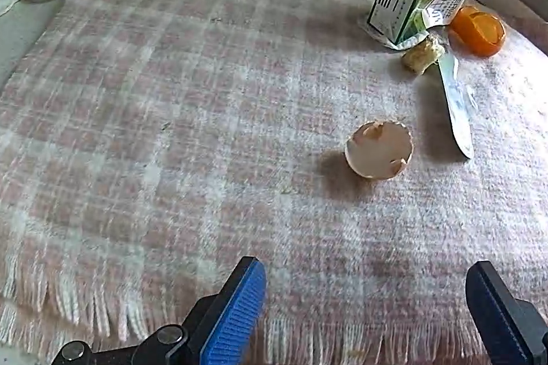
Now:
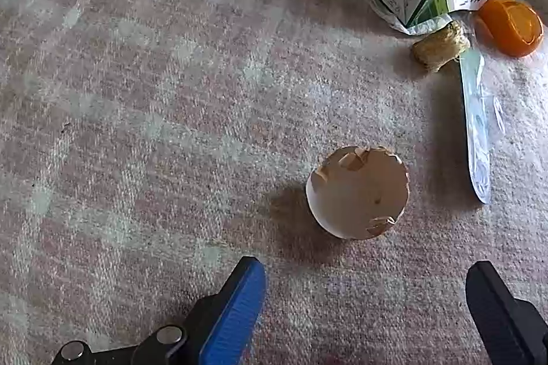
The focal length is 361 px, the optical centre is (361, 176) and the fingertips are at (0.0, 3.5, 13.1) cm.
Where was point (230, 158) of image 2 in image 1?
[288, 140]
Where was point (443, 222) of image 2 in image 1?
[441, 172]
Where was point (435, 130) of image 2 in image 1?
[426, 114]
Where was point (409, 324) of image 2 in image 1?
[427, 236]
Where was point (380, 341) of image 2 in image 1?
[408, 247]
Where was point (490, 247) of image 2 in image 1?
[479, 188]
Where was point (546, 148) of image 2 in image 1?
[517, 121]
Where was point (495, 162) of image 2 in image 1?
[475, 132]
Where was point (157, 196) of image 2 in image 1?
[242, 166]
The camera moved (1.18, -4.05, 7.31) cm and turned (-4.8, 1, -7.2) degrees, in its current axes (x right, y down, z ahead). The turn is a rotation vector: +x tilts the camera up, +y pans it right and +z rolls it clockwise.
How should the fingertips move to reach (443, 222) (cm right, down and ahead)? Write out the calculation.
Same point in image 1: (441, 172)
Lens distortion: small
Corrected for the turn = (441, 172) rotated by (4.8, -1, 7.2) degrees = (436, 151)
Disparity in y = 151 - 222 = -71 px
Pixels from centre = 151 - 176 = -25 px
Depth = (focal length * move down - pixels from centre * move ahead) / disparity = (361 * (-4.05) - (-25) * 7.31) / (-71) = (-1462.05 - (-182.75)) / (-71) = -1279.3 / (-71) = 18.0 cm
Right of the camera ≈ 4.2 cm
Down from the camera ≈ 2.4 cm
From the fingertips = (right, down, depth) - fingertips = (4.2, 2.4, 18.0) - (0.0, 3.5, 13.1) = (4.2, -1.1, 4.9) cm
Between the fingers? no
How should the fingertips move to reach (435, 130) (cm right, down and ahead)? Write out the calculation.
Same point in image 1: (426, 114)
Lens distortion: small
Corrected for the turn = (426, 114) rotated by (4.8, -1, 7.2) degrees = (430, 91)
Disparity in y = 91 - 130 = -39 px
Pixels from centre = 91 - 176 = -85 px
Depth = (focal length * move down - pixels from centre * move ahead) / disparity = (361 * (-4.05) - (-85) * 7.31) / (-39) = (-1462.05 - (-621.35)) / (-39) = -840.7 / (-39) = 21.6 cm
Right of the camera = (x - centre x) * depth / focal length = (435 - 361) * 21.6 / 361 = 4.4 cm
Down from the camera = (y - centre y) * depth / focal length = (130 - 176) * 21.6 / 361 = -2.8 cm
From the fingertips = (right, down, depth) - fingertips = (4.4, -2.8, 21.6) - (0.0, 3.5, 13.1) = (4.4, -6.3, 8.5) cm
Between the fingers? no
